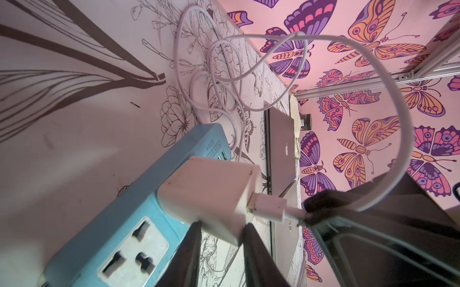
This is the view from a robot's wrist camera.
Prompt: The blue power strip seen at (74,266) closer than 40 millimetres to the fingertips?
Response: no

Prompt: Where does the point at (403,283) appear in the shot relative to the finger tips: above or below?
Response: below

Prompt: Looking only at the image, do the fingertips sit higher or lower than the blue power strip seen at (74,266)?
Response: higher

